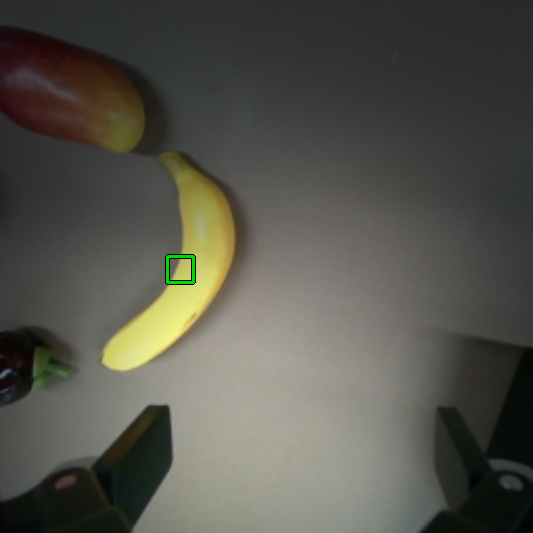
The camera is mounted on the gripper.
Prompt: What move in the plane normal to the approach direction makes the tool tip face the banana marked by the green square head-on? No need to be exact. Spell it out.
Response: left ten centimetres and up four centimetres

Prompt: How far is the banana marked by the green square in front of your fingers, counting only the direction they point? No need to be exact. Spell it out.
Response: eighteen centimetres

